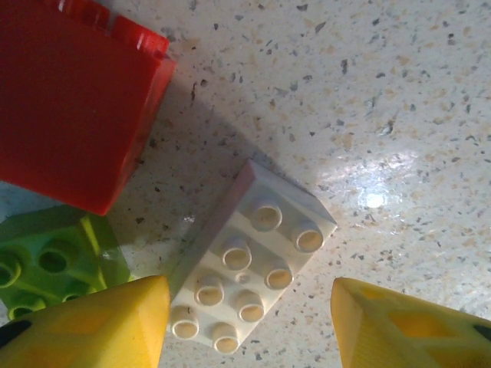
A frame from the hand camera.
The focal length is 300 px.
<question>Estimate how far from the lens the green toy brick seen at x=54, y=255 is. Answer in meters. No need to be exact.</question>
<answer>About 0.09 m</answer>
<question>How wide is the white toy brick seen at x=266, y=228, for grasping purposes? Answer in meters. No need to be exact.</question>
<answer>About 0.03 m</answer>
